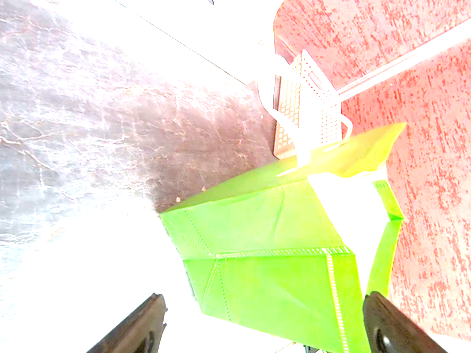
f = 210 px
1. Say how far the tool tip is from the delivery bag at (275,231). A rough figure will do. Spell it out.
Three inches
